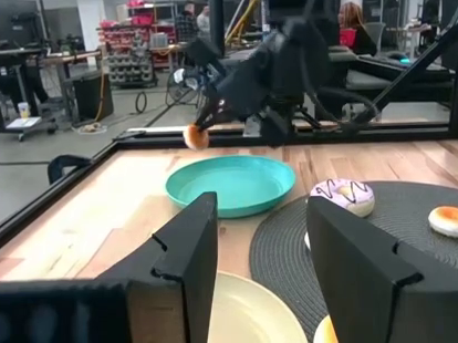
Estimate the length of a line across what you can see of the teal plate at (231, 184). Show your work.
True size ≈ 17.7 cm
Opposite edges: (165, 186), (292, 186)
Size in the image = 292 - 165 = 127 px
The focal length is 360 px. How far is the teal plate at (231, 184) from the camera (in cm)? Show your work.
Depth = focal length * true size / size in the image = 360 * 17.7 / 127 = 50.2 cm
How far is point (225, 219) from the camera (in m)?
0.444
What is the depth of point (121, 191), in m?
0.552
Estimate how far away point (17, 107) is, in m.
3.699
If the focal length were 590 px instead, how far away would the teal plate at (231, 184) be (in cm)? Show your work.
Depth = focal length * true size / size in the image = 590 * 17.7 / 127 = 82.2 cm
